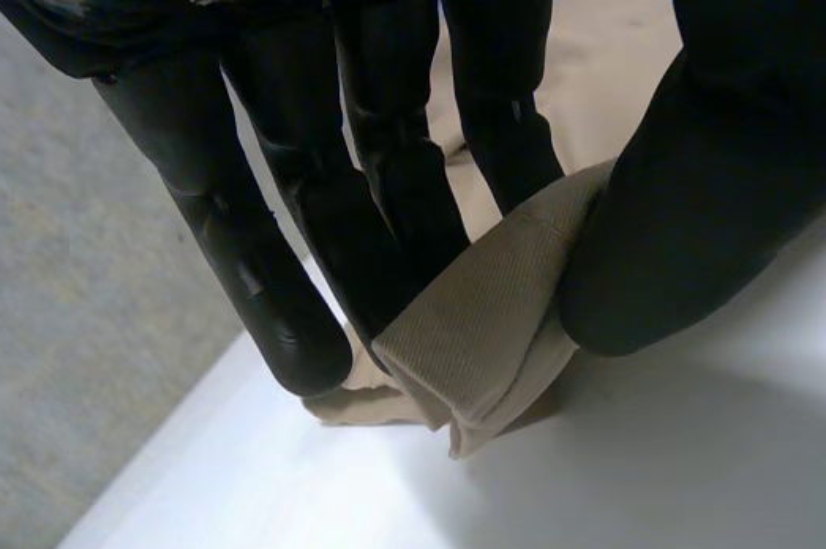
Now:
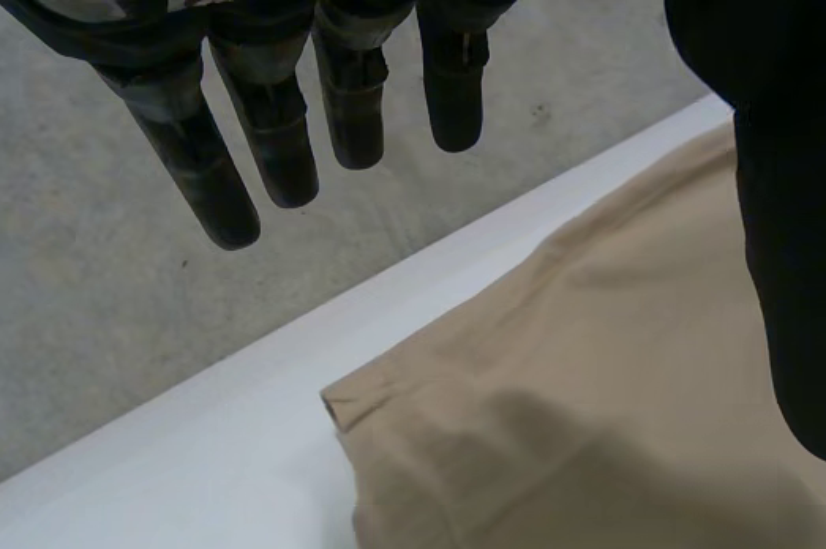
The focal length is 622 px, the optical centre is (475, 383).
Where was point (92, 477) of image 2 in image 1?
[174, 462]
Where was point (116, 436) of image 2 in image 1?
[181, 422]
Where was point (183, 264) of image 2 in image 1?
[179, 238]
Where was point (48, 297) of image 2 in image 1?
[67, 313]
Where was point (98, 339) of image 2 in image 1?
[130, 339]
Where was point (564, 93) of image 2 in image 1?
out of view
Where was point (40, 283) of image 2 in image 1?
[54, 301]
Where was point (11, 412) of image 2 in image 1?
[80, 432]
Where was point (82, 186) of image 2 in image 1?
[54, 191]
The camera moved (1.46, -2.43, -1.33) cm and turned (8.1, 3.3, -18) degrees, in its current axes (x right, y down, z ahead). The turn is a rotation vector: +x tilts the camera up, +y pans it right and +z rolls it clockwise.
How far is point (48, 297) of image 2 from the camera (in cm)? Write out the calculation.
In image 1: (67, 313)
Lens distortion: small
Without the rotation = (67, 313) rotated by (-8.1, -3.3, 18) degrees = (53, 268)
Disparity in y = 268 - 297 = -29 px
Pixels from centre = 268 - 383 = -115 px
Depth = (focal length * move down - pixels from centre * move ahead) / disparity = (622 * (-2.43) - (-115) * (-1.33)) / (-29) = (-1511.46 - 152.95) / (-29) = -1664.41 / (-29) = 57.4 cm
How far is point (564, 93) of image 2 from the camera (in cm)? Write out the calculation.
In image 1: out of view, so can't triangulate
Depth by eye: about 70.7 cm
